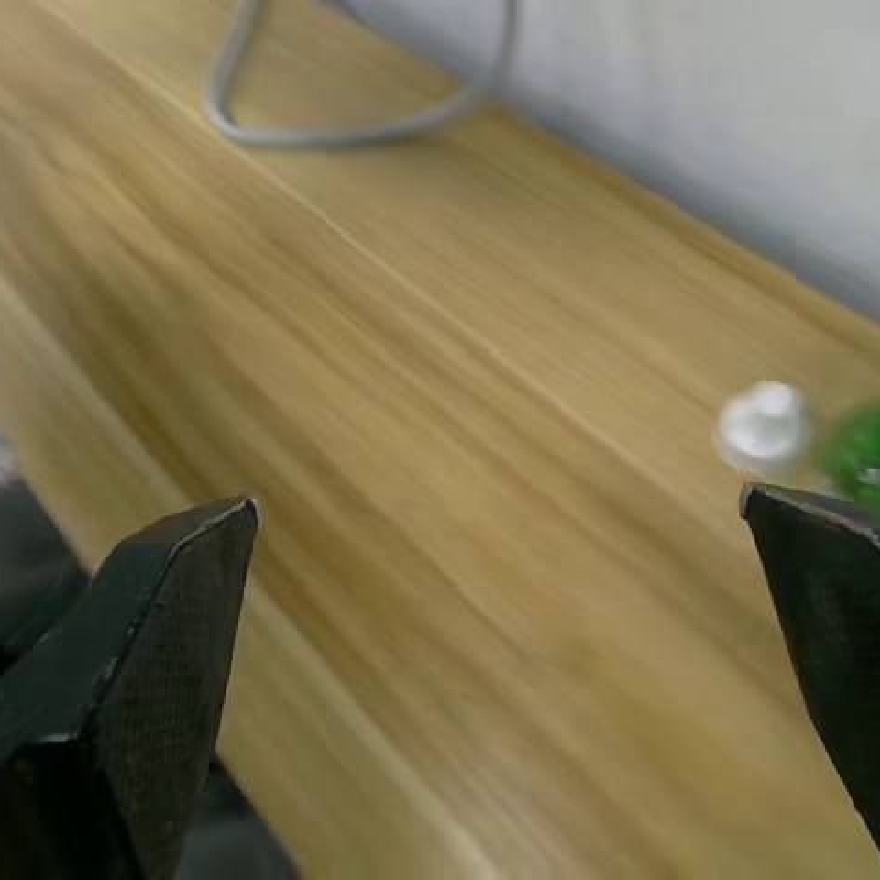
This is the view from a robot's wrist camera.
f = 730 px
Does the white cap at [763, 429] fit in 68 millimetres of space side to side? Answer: yes
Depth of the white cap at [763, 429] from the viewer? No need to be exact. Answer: 25 centimetres
